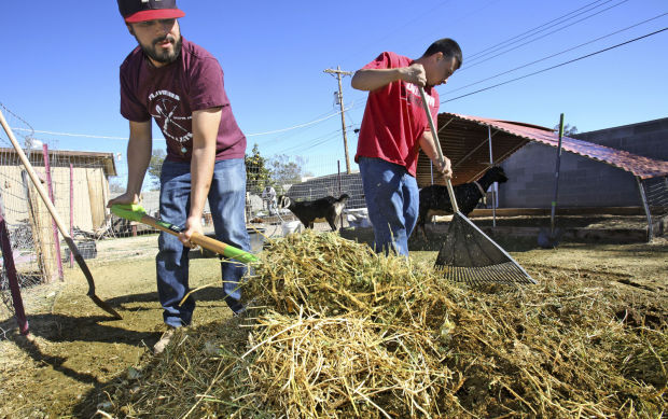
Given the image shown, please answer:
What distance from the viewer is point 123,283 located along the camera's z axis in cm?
425

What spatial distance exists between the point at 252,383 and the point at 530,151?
13.5 m

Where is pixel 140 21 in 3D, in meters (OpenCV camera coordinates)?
(-0.90, -0.88, 1.63)

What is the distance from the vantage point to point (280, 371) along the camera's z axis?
1.02m

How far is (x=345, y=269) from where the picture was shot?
140 centimetres

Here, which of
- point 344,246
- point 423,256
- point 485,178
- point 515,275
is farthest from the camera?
point 485,178

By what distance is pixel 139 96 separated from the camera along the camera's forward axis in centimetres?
205

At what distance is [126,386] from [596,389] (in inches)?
70.8

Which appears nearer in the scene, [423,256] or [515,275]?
[515,275]

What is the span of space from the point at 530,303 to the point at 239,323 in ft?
4.65

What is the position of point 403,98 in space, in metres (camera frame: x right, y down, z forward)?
(0.47, -0.75, 2.37)

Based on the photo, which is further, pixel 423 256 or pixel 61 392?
pixel 423 256

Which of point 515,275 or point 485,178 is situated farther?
point 485,178

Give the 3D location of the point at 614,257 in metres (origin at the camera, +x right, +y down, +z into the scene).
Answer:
(3.31, 0.57, 4.11)

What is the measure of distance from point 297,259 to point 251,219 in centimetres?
810

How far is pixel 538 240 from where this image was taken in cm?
524

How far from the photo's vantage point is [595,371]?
1255 mm

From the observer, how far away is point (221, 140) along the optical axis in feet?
6.76

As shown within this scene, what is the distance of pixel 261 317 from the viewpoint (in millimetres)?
1215

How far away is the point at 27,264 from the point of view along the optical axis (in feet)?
15.8

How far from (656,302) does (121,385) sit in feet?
9.87

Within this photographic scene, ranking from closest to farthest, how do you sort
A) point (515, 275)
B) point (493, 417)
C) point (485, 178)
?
1. point (493, 417)
2. point (515, 275)
3. point (485, 178)

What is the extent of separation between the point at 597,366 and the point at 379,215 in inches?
52.9
